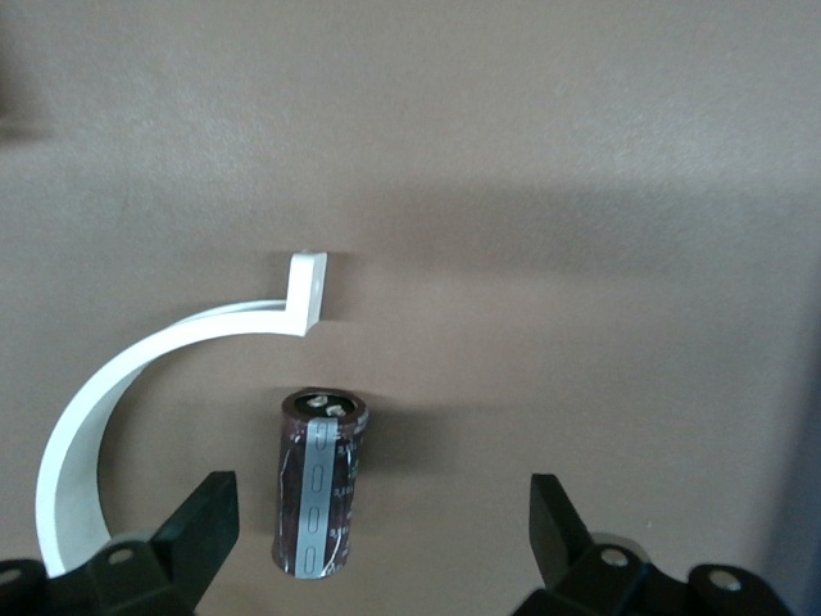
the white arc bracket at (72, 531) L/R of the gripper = left
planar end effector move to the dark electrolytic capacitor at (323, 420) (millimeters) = left 20, then up 27
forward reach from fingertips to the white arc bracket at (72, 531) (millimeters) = 13
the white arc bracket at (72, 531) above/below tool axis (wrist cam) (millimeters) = down 19
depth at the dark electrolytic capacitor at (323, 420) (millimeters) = 164
